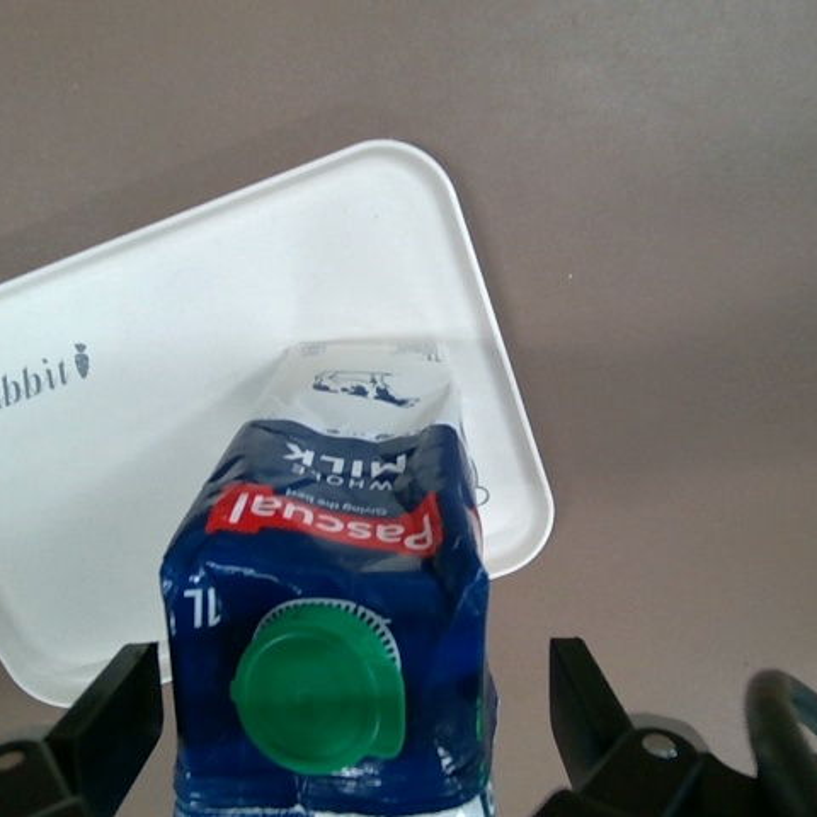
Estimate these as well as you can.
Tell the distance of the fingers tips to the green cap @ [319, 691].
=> About 4.2 centimetres straight-line.
